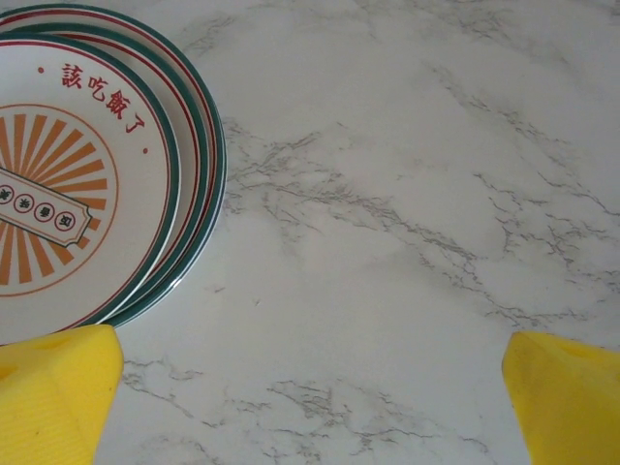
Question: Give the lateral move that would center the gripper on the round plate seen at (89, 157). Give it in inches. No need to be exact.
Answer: left 5 inches

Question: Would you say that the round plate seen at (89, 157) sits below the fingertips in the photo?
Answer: no

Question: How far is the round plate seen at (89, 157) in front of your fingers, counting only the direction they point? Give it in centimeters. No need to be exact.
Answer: 14 centimeters

